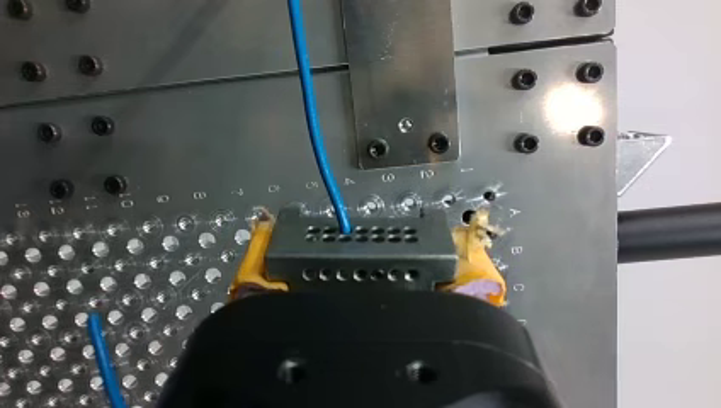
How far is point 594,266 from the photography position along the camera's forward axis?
0.264m

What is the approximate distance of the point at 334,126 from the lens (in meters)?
0.258

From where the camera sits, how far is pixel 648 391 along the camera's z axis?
31.0 centimetres

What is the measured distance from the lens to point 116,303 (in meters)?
0.288

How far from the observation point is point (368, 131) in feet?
0.832

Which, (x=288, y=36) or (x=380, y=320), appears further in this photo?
(x=288, y=36)

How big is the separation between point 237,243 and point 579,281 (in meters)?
0.182

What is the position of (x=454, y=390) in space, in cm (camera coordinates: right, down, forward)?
(1.3, 2.4, 6.9)

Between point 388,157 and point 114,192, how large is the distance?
0.145 metres

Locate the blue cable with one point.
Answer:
(313, 128)

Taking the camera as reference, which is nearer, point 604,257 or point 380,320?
point 380,320

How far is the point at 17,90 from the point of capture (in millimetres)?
265

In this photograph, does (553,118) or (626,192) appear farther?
(626,192)

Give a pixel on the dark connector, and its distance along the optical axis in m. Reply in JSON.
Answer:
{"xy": [357, 243], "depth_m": 0.117}

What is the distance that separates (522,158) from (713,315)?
16.0 cm

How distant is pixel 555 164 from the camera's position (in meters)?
0.254

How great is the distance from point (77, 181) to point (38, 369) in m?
0.120

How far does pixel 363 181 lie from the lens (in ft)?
0.863

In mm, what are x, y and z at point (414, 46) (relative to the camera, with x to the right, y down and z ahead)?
(26, -78, 243)
